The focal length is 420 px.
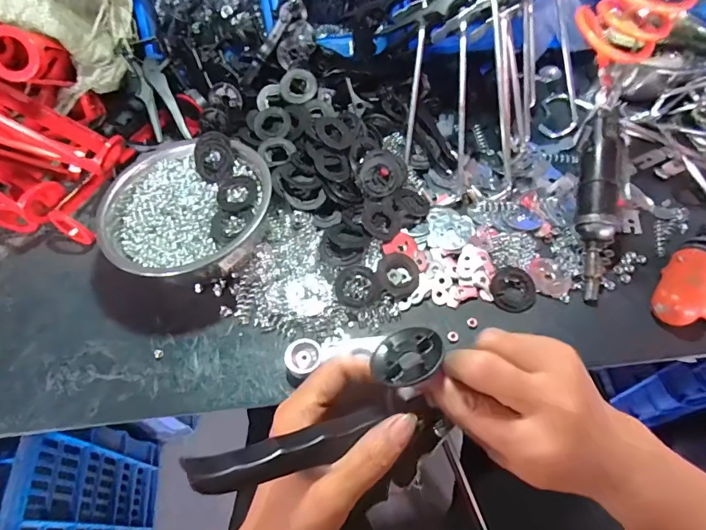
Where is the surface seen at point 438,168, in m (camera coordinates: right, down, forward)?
(0.111, -0.126, 0.554)

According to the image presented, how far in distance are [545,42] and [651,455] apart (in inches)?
25.46

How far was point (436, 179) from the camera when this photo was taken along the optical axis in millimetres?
556

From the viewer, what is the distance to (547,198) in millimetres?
527

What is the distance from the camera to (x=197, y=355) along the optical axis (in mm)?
441

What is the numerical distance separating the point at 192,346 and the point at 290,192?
203mm

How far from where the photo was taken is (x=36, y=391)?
1.378 feet

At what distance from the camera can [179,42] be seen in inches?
25.18

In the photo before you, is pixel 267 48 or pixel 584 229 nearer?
pixel 584 229

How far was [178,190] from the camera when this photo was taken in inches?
19.73

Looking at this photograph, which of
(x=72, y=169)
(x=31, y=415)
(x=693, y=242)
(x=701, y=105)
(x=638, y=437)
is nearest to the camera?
(x=638, y=437)

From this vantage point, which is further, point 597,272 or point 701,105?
point 701,105

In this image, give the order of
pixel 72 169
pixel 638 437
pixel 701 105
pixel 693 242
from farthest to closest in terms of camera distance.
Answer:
pixel 701 105 → pixel 72 169 → pixel 693 242 → pixel 638 437

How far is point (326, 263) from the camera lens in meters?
0.468

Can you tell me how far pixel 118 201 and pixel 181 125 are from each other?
0.529 ft

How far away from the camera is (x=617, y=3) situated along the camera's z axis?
16.54 inches

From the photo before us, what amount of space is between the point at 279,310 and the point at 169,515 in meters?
0.692

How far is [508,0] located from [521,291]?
347 mm

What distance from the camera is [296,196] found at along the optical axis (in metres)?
0.505

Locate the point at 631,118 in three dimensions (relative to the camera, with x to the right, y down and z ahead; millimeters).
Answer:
(416, -218, 633)

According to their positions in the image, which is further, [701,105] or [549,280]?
[701,105]

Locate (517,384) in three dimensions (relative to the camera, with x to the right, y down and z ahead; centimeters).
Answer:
(8.3, 6.0, 21.5)

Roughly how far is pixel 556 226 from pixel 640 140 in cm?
23.3
